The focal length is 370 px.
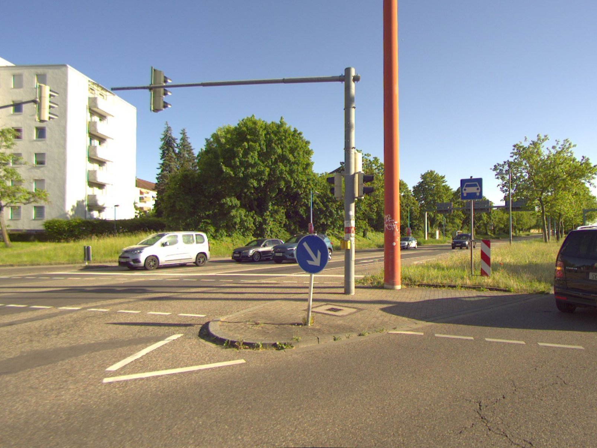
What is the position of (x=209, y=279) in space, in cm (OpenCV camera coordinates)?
(-295, 176, 1242)

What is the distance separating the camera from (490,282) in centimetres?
955

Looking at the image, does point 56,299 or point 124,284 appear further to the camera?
point 124,284

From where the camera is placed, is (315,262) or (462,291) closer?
(315,262)

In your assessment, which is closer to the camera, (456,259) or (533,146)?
(456,259)

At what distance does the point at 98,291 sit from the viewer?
33.9ft

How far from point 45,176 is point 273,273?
38.8 meters

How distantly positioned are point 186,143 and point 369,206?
34474mm

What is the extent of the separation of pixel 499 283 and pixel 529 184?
31.9 meters

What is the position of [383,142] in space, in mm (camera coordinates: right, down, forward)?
(2284, -2100, 9769)

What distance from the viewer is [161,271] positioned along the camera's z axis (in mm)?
16345

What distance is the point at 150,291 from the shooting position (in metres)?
9.74

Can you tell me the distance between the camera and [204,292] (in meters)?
9.34

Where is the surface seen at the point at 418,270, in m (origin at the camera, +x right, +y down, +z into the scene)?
(3.60, 1.34, 10.80)

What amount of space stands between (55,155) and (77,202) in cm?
530

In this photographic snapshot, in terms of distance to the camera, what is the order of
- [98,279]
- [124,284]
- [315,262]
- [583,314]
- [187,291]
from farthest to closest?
[98,279] → [124,284] → [187,291] → [583,314] → [315,262]

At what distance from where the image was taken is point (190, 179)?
117ft

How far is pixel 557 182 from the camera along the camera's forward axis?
113 ft

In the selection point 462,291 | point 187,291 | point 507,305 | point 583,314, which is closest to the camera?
point 583,314

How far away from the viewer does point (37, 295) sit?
9511mm

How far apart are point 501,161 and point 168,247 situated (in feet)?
119

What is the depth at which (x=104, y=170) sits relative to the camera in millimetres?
47996

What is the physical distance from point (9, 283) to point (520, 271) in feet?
53.8
